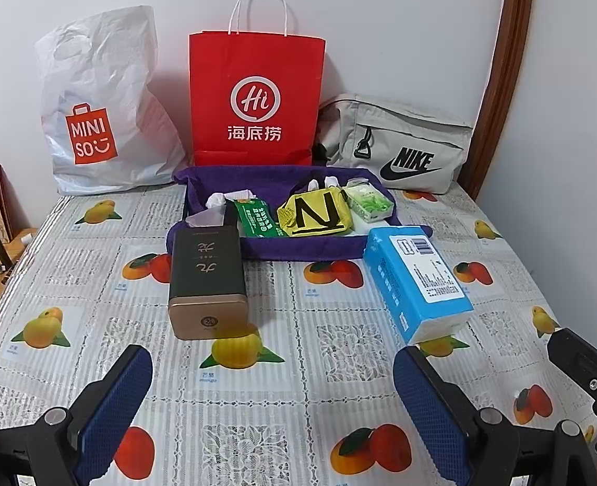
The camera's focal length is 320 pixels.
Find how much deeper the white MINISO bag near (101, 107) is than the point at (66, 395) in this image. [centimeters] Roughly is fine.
Approximately 15 cm.
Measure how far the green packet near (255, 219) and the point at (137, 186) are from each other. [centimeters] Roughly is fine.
Around 25 cm, point to point.
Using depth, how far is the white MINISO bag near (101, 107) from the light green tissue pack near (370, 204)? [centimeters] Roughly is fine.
Roughly 44 cm in a straight line.
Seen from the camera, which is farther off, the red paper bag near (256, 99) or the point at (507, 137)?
The point at (507, 137), I'd say.
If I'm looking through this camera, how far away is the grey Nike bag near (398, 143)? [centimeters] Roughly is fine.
Maybe 59 cm.
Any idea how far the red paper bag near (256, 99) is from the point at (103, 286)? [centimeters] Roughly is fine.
roughly 38 cm
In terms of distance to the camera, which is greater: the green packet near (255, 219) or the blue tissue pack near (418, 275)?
The green packet, it's more distant.
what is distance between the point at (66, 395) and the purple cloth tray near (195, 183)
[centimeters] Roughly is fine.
It comes to 38 cm.
